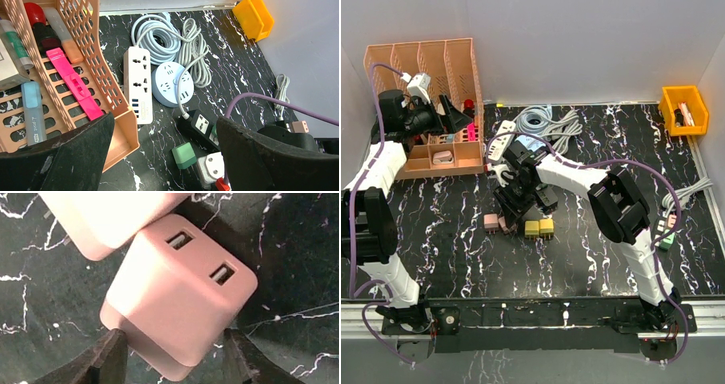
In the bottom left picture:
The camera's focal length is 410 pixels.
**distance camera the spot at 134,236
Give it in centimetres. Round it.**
13 centimetres

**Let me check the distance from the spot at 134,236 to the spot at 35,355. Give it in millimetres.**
151 millimetres

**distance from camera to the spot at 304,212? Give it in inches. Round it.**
5 inches

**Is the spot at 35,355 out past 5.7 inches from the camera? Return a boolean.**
true

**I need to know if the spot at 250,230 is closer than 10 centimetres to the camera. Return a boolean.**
false

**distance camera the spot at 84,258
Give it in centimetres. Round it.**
19 centimetres

